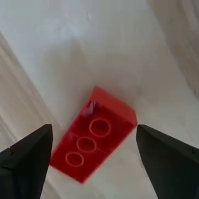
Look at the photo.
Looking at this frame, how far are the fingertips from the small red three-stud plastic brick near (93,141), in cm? I estimate 0.6cm.
